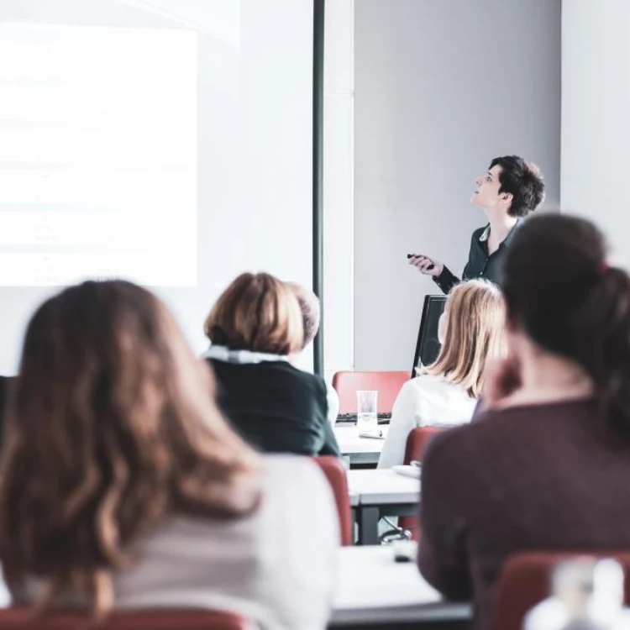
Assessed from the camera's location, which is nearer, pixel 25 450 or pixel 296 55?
pixel 25 450

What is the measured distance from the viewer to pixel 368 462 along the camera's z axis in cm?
671

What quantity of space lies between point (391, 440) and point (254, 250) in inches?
144

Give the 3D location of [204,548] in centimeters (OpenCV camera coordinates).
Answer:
(-13, 28, 230)

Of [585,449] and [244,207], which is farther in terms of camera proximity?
[244,207]

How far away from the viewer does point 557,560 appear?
7.54 ft

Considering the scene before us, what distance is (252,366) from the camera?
4.68 m

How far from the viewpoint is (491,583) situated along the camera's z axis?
2.66 m

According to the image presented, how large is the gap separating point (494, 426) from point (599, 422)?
148 mm

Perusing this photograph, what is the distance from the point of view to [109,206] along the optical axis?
9102mm

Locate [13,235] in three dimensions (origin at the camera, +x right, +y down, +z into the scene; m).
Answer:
(-1.42, -0.37, 8.87)

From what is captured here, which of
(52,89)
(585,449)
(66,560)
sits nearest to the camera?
(66,560)

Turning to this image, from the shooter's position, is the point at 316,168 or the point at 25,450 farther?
the point at 316,168

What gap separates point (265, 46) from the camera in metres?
9.49

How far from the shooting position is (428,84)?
1125 centimetres

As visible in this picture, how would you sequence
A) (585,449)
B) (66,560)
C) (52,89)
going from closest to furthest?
1. (66,560)
2. (585,449)
3. (52,89)

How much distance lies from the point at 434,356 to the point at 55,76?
9.02ft

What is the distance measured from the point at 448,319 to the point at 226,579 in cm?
362

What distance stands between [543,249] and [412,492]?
2.06m

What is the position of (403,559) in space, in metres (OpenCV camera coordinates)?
(0.17, 0.46, 3.53)

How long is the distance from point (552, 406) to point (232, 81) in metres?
6.86

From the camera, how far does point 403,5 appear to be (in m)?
11.1

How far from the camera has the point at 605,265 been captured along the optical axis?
2.70 meters
